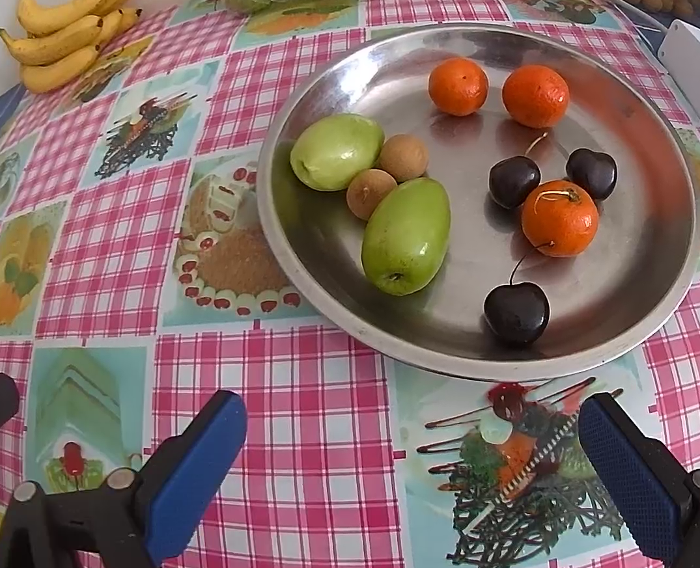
[request] Is the metal plate seen at <649, 131> less than 43 cm from the camera? Answer yes or no.
[reply] Yes
[request] Depth check: which is nearer the camera, the spot at pixel <262, 96> or the spot at pixel <513, 535>? Answer in a sentence.
[reply] Comparing the spot at pixel <262, 96> with the spot at pixel <513, 535>, the nearer to the camera is the spot at pixel <513, 535>.
[request] From this vantage point, how far off is the spot at pixel <659, 484>? In cm, please. Answer in a sentence.
[reply] The depth of the spot at pixel <659, 484> is 5.4 cm.
[request] Does the camera see the spot at pixel <670, 7> from a shorter distance than the spot at pixel <626, 129>? Answer yes or no.
[reply] No
[request] At what distance from the camera does the spot at pixel <339, 343> appear? In cm, please. Answer in a sentence.
[reply] The estimated depth of the spot at pixel <339, 343> from the camera is 18.3 cm.
[request] What is the distance between the camera and the spot at pixel <576, 152>? In cm, please. Answer in a sentence.
[reply] In camera coordinates, the spot at pixel <576, 152> has a depth of 18.1 cm.
[request] Measure the spot at pixel <626, 129> to the metal plate seen at <649, 131>, straight line. In cm, please. Answer in a sentence.
[reply] The direct distance between the spot at pixel <626, 129> and the metal plate seen at <649, 131> works out to 1.7 cm.
